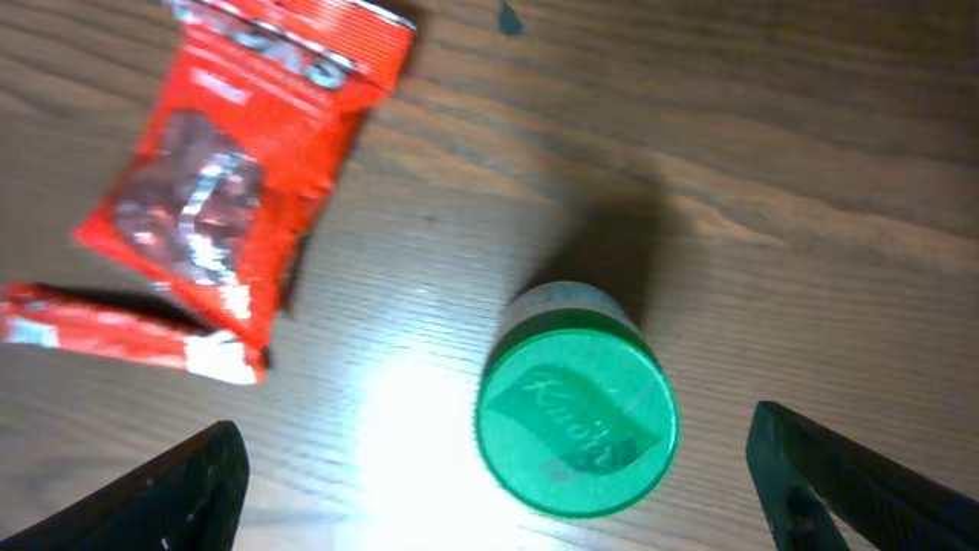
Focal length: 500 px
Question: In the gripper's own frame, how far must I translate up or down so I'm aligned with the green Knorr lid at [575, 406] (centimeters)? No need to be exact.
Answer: 3 centimeters down.

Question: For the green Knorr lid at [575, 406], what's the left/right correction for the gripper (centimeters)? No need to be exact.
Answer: 3 centimeters to the right.

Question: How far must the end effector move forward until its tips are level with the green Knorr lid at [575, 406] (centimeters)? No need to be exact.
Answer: Around 5 centimeters.

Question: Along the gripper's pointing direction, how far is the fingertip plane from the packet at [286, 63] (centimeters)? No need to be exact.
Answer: Around 15 centimeters.

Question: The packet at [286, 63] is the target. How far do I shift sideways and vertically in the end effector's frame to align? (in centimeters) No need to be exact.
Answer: 8 centimeters to the left / 7 centimeters up.

